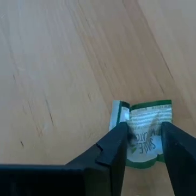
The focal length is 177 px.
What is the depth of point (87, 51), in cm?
10.4
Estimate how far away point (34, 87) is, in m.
0.104
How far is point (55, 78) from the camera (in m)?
0.104
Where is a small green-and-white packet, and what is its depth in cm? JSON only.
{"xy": [147, 126], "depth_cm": 9.3}
